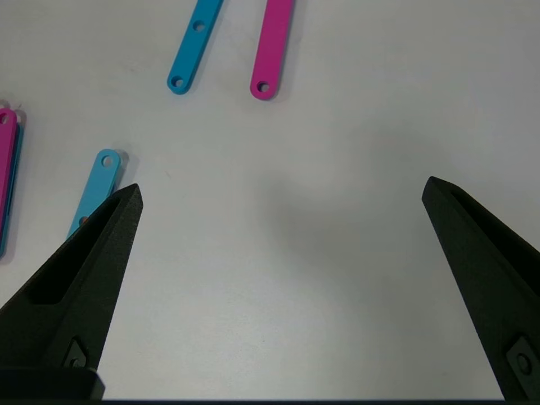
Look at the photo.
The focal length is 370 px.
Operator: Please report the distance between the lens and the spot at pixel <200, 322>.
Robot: About 264mm
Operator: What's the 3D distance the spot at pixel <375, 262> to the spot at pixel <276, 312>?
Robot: About 78mm
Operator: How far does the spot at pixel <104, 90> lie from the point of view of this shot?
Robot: About 303mm
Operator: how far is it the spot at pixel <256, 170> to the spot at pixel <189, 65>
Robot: About 101mm
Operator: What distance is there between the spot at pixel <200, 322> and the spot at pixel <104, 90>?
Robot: About 206mm
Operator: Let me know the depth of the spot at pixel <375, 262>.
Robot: About 261mm
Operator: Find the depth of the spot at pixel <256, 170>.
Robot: About 280mm
